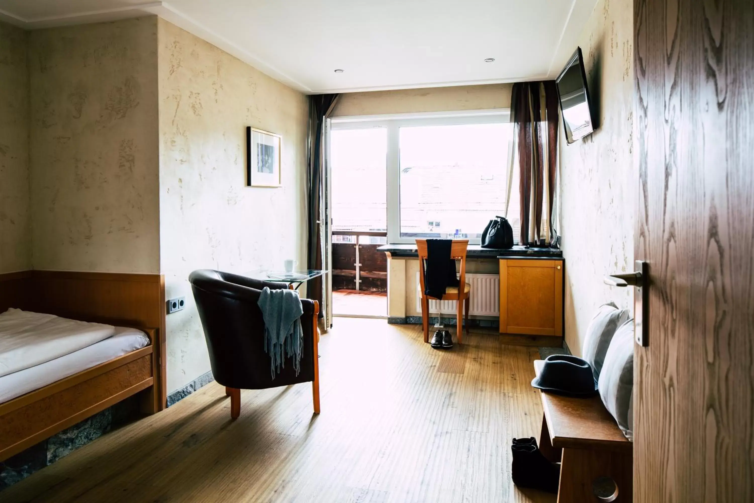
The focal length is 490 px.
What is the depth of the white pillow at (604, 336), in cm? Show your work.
Edge pixels: (628, 310), (593, 376)
Actual size parallel to the image plane ≈ 33.0 cm
Apparent size = sqrt((628 - 593)^2 + (376 - 310)^2) = 75 px
Distance = focal length * actual size / apparent size = 490 * 33.0 / 75 = 215.6 cm
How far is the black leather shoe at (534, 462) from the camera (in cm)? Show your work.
Edge pixels: (534, 437), (534, 489)
Actual size parallel to the image plane ≈ 23.0 cm
Apparent size = 489 - 437 = 52 px
Distance = focal length * actual size / apparent size = 490 * 23.0 / 52 = 216.7 cm
